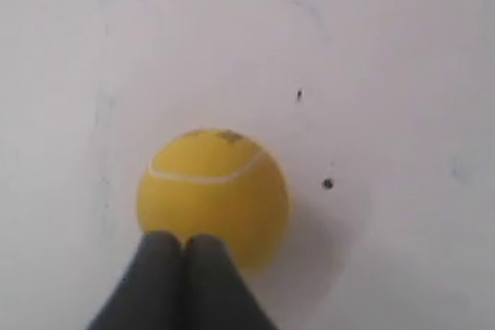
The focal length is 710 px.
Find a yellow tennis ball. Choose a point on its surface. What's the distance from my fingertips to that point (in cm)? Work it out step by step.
Where the fingertips would meet: at (179, 289), depth: about 12.0 cm
Yellow tennis ball: at (215, 183), depth: about 25.0 cm
Ahead = object depth - fingertip depth = 25.0 - 12.0 = 13.0 cm
Right of the fingertips: about 1.2 cm
Down from the fingertips: about -0.2 cm
Straight-line distance = sqrt(ahead^2 + right^2 + down^2) = sqrt(13.0^2 + 1.2^2 + (-0.2)^2) = 13.1 cm
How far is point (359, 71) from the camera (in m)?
0.31
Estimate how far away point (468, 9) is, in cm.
31.2
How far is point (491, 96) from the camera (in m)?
0.30
